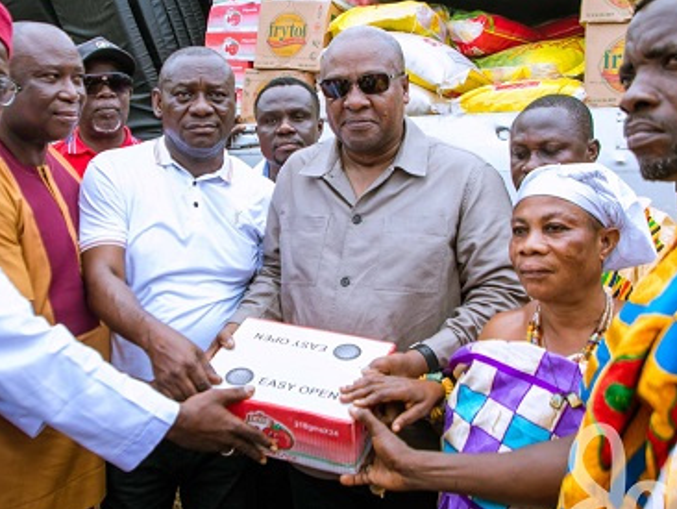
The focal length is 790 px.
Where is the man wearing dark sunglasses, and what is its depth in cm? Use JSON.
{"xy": [102, 104], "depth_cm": 241.5}
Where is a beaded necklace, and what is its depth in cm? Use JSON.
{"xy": [579, 356], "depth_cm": 112.1}
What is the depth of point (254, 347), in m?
1.32
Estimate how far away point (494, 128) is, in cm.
236.2
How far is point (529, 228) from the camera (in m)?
1.19
